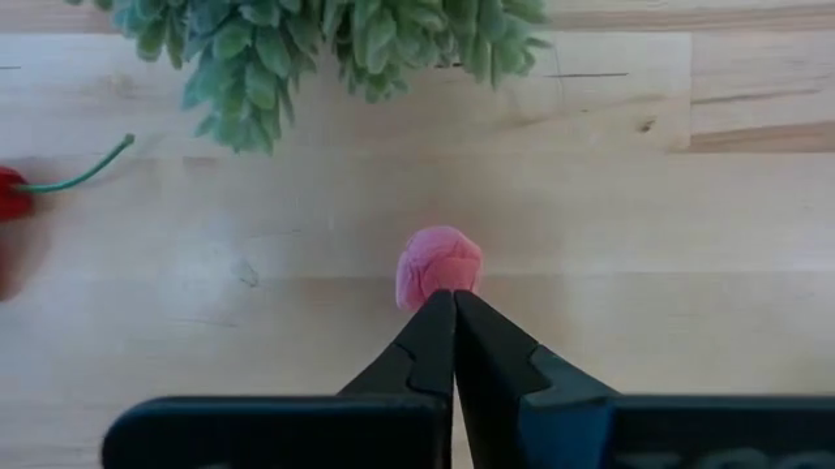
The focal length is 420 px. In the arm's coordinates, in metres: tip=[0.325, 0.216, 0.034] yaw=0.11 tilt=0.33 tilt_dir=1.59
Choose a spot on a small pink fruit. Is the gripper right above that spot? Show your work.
Small pink fruit: at (439, 265)
Spot straight below the gripper: (444, 287)
Error right in the picture ≈ -0.004 m
Error up in the picture ≈ 0.010 m
Picture right, in the arm's axes = (cos(yaw), sin(yaw)) = (cos(0.11), sin(0.11)) = (0.994, 0.110)
Picture up, in the arm's axes = (-sin(yaw), cos(yaw)) = (-0.110, 0.994)
Move = error right × picture right + error up × picture up = -0.004 × (0.994, 0.110) + 0.010 × (-0.110, 0.994) = (-0.005, 0.010) m
Target = tip + move = (0.325, 0.216) + (-0.005, 0.010) = (0.320, 0.226) m
Distance to move = √((-0.005)² + 0.010²) = 0.011 m
Lined up (within 0.02 m)? 0.011 < 0.02, so yes
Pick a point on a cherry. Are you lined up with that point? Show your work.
Cherry: at (16, 196)
Spot straight below the gripper: (444, 287)
Error right in the picture ≈ -0.154 m
Error up in the picture ≈ 0.035 m
Picture right, in the arm's axes = (cos(yaw), sin(yaw)) = (cos(0.11), sin(0.11)) = (0.994, 0.110)
Picture up, in the arm's axes = (-sin(yaw), cos(yaw)) = (-0.110, 0.994)
Move = error right × picture right + error up × picture up = -0.154 × (0.994, 0.110) + 0.035 × (-0.110, 0.994) = (-0.157, 0.018) m
Target = tip + move = (0.325, 0.216) + (-0.157, 0.018) = (0.168, 0.234) m
Distance to move = √((-0.157)² + 0.018²) = 0.158 m
Lined up (within 0.02 m)? 0.158 ≥ 0.02, so no
